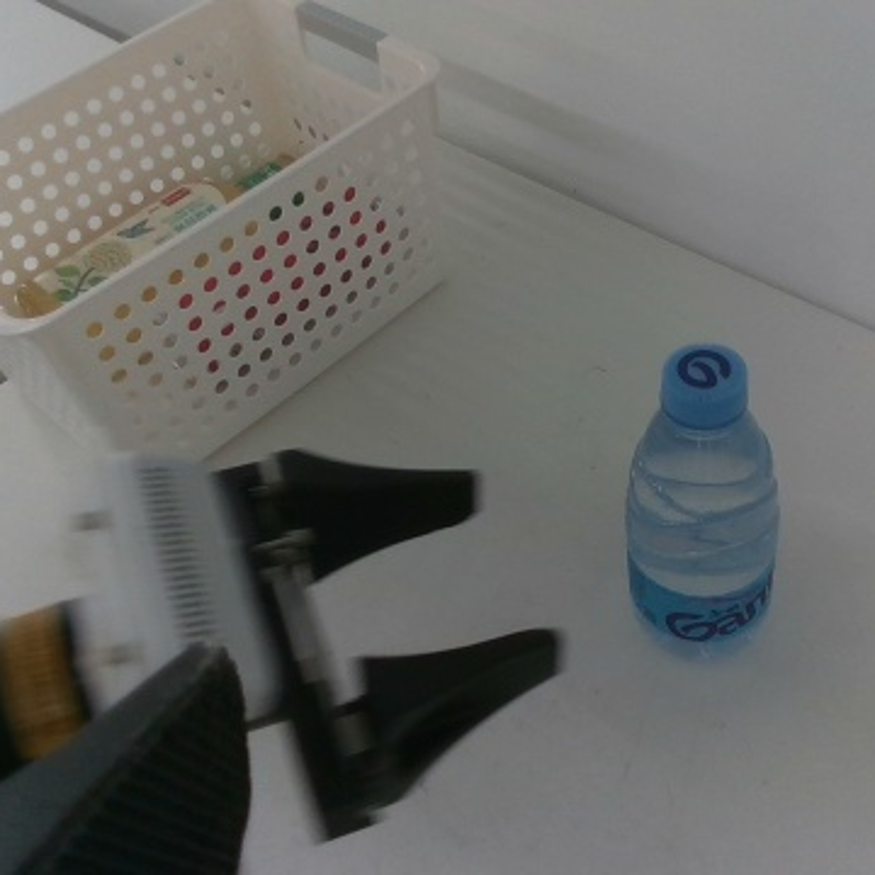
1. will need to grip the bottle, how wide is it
2.4 inches
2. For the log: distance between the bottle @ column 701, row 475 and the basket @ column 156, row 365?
11.2 inches
